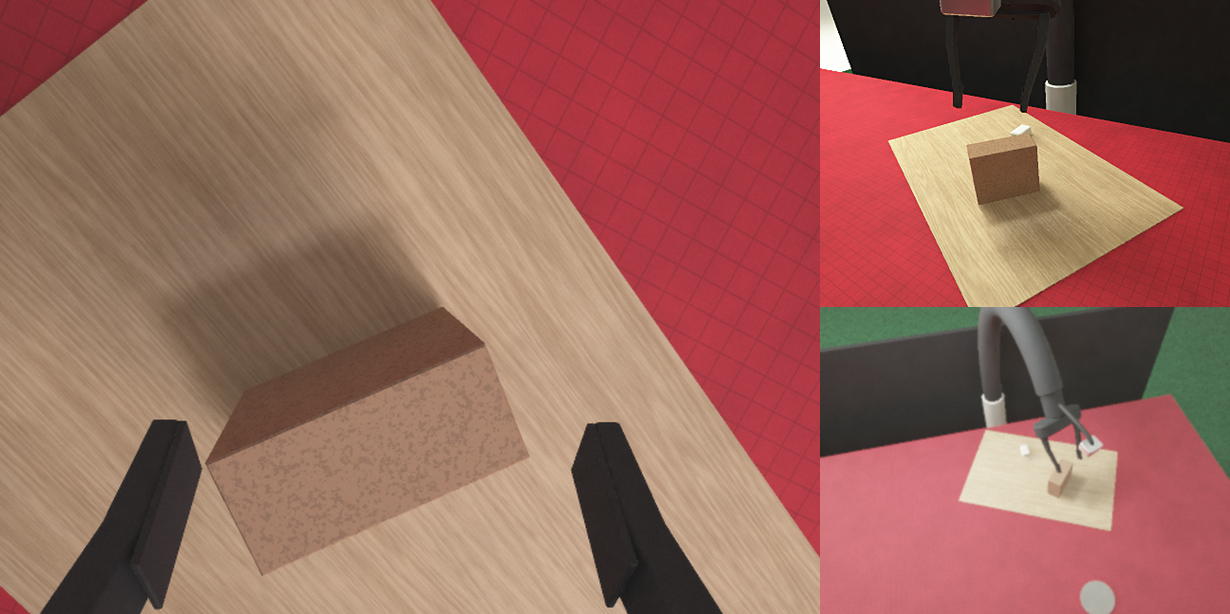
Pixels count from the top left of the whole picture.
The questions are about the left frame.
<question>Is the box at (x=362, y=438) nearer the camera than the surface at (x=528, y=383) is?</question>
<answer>Yes.</answer>
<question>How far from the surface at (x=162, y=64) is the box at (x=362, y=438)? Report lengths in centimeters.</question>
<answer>Around 18.0 centimeters.</answer>
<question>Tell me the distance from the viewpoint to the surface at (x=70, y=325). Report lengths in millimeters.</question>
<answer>Around 268 millimeters.</answer>
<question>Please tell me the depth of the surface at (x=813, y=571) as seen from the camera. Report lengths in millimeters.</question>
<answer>Around 332 millimeters.</answer>
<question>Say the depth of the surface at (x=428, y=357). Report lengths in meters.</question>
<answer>Around 0.212 meters.</answer>
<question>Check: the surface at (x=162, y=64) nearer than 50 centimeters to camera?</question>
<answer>Yes.</answer>
